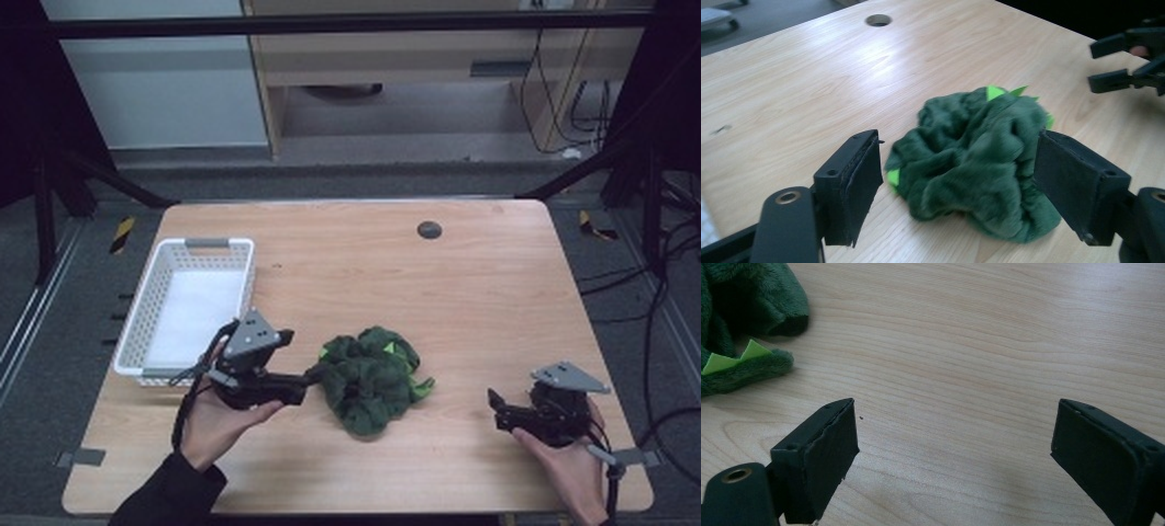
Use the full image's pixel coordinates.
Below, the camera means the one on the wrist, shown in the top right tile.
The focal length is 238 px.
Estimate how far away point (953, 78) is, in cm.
34.7
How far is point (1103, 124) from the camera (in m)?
0.301
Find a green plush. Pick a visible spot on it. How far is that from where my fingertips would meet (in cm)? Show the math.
Where the fingertips would meet: at (953, 147), depth ≈ 11.4 cm
Green plush: at (978, 159), depth ≈ 17.4 cm
Ahead = object depth - fingertip depth = 17.4 - 11.4 = 6.0 cm
Right of the fingertips ≈ 2.4 cm
Down from the fingertips ≈ 1.3 cm
Distance = sqrt(ahead^2 + right^2 + down^2) = sqrt(6.0^2 + 2.4^2 + 1.3^2) = 6.6 cm
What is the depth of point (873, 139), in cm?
9.4
